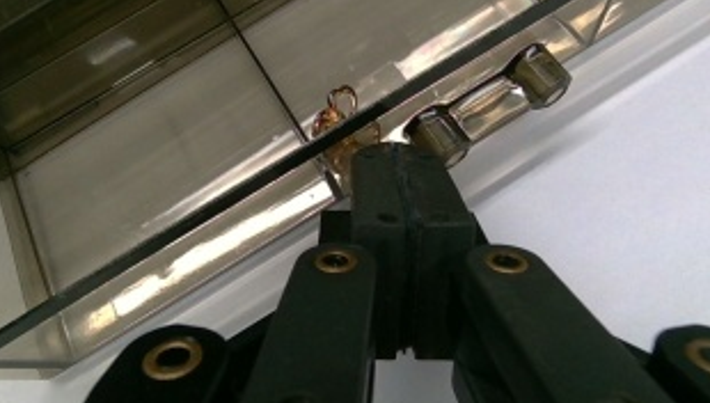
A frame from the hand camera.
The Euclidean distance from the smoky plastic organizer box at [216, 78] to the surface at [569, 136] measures 9.4 cm.
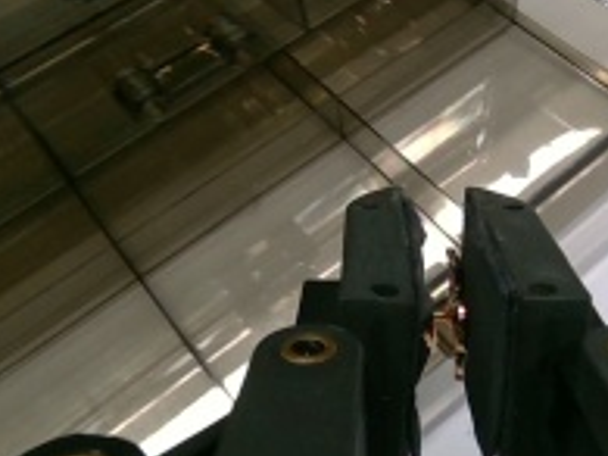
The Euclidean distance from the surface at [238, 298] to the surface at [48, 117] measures 6.5 cm.
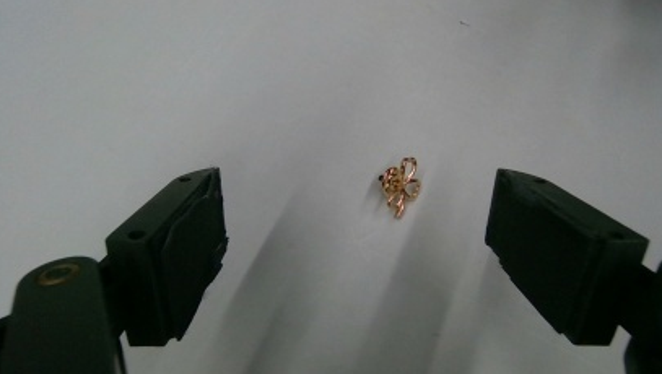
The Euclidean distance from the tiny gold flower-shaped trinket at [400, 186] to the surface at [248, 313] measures 6.8 cm.
